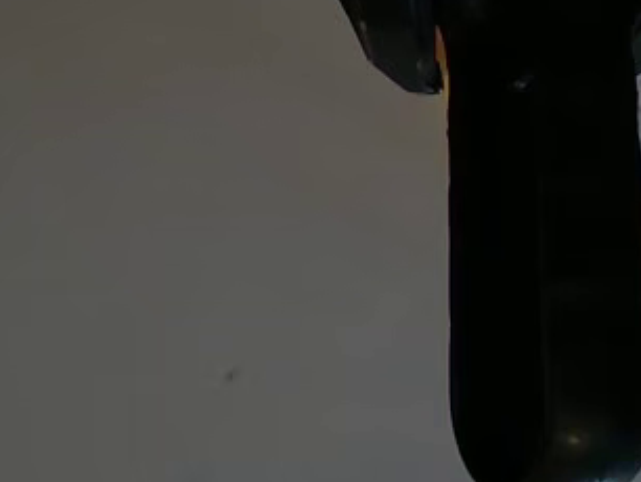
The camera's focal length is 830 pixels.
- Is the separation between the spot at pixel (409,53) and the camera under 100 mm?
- yep
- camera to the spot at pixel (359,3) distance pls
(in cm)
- approximately 8 cm
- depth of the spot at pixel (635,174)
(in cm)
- approximately 7 cm
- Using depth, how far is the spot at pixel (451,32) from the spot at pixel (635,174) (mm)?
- approximately 22 mm
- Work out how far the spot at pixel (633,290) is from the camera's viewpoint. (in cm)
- approximately 7 cm
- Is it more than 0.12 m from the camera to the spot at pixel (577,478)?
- nope
